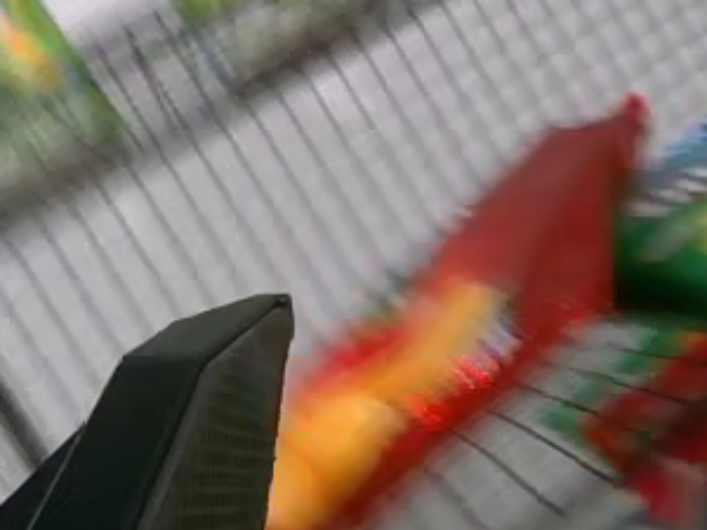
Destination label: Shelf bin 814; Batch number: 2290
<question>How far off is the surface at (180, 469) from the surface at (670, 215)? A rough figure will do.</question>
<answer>Around 9 in.</answer>
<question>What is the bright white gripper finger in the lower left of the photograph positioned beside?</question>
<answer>The gripper finger is black rather than white, and it is beside a blurred red and yellow item.</answer>
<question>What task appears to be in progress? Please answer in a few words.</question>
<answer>Possibly picking up colourful packaged items</answer>
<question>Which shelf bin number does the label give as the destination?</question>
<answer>The label gives shelf bin 814 as the destination.</answer>
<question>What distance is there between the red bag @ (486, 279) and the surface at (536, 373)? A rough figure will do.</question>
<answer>I'd say 1 in.</answer>
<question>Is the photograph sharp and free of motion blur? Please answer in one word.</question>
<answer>No</answer>
